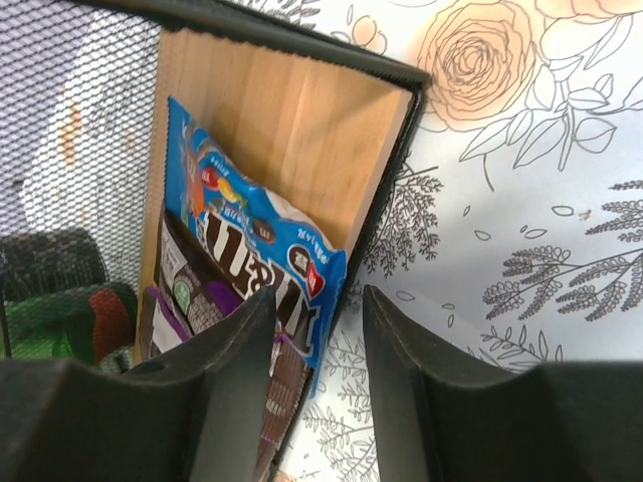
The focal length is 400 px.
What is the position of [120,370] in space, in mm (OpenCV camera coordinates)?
(-169, 104, 328)

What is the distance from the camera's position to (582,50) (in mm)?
104

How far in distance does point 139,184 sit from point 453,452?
294 millimetres

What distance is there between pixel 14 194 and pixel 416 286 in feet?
2.041

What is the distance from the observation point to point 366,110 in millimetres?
134

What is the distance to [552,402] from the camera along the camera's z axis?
0.106 feet

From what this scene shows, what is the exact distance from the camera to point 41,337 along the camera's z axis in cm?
29.0

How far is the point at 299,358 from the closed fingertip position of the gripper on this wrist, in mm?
37

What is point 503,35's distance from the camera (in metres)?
0.115

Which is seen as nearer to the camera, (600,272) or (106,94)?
(600,272)

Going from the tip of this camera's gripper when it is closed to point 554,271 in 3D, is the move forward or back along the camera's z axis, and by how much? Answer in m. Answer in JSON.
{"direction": "back", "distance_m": 0.030}

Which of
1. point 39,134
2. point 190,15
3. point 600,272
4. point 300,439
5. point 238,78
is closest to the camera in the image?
point 190,15

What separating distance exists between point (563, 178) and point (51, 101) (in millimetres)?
433

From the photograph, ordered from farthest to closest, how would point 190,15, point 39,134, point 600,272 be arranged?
point 39,134
point 600,272
point 190,15

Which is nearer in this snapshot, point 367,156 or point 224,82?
point 367,156

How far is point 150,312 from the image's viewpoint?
0.853ft

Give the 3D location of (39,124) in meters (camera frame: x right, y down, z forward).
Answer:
(-0.295, -0.127, 0.407)

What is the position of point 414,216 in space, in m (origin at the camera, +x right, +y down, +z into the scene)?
(0.034, -0.011, 0.147)

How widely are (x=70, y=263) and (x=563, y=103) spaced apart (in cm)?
38.1

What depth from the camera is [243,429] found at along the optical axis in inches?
3.52

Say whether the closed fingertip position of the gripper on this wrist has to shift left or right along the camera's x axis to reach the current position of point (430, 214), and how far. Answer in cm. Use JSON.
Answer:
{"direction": "right", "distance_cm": 4.1}

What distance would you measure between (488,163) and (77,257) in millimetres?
361

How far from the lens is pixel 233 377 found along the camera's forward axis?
79 millimetres

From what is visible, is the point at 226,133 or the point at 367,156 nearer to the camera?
the point at 367,156

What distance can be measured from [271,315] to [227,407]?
5.7cm

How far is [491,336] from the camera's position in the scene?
136 millimetres

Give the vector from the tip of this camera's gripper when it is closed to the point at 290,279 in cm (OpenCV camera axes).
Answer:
(-1.0, -0.6, -0.1)
